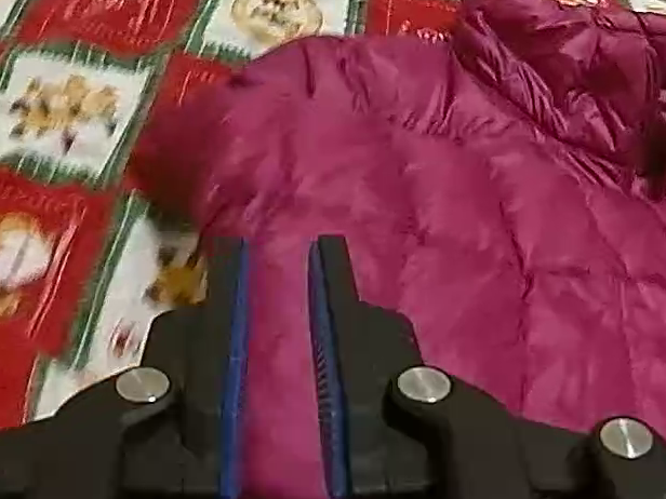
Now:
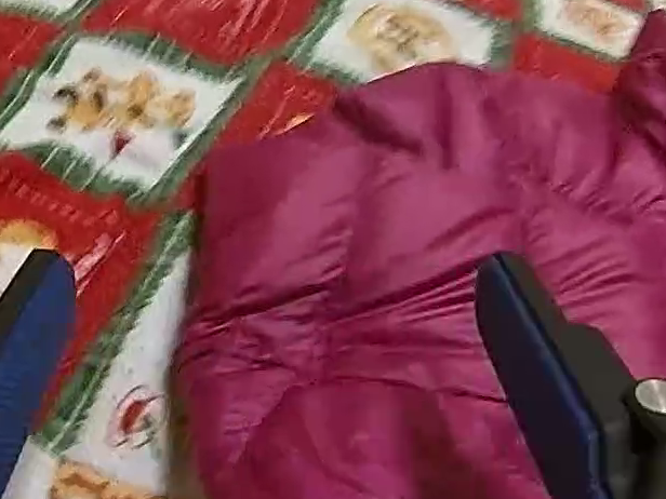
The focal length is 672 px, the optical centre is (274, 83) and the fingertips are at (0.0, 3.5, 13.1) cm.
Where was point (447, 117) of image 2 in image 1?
[311, 81]
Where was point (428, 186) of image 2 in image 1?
[305, 136]
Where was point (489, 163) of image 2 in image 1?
[348, 111]
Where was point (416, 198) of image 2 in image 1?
[297, 147]
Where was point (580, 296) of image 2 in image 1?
[422, 211]
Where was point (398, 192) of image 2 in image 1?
[283, 146]
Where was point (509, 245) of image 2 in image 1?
[361, 180]
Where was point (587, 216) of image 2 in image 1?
[429, 142]
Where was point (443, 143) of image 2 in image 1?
[311, 102]
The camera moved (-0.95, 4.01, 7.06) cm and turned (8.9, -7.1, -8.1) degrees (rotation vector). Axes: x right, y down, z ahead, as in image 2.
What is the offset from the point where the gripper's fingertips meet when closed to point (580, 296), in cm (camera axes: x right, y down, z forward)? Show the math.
In image 1: (422, 211)
Lens distortion: too large to triangulate
Depth by eye ≈ 16.6 cm
Right of the camera ≈ 8.5 cm
Down from the camera ≈ 5.9 cm
From the fingertips = (right, down, depth) - fingertips = (8.5, 5.9, 16.6) - (0.0, 3.5, 13.1) = (8.5, 2.4, 3.5) cm
Would the fingertips close on that exact spot? no
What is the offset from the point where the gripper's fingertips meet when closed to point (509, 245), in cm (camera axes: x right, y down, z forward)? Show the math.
In image 1: (361, 180)
Lens distortion: too large to triangulate
Depth by eye ≈ 16.7 cm
Right of the camera ≈ 6.2 cm
Down from the camera ≈ 4.3 cm
From the fingertips = (right, down, depth) - fingertips = (6.2, 4.3, 16.7) - (0.0, 3.5, 13.1) = (6.2, 0.8, 3.6) cm
Would the fingertips close on that exact spot? no
